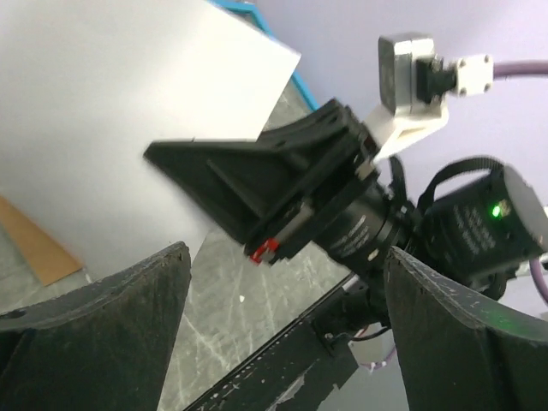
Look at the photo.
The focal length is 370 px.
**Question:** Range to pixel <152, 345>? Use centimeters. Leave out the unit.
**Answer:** 11.4

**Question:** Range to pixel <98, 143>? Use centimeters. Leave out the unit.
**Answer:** 24.6

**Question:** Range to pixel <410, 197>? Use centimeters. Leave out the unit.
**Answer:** 83.2

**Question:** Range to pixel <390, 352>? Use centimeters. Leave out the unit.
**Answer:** 68.8

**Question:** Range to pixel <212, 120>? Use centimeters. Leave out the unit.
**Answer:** 22.3

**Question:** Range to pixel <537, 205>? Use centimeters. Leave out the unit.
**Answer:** 20.0

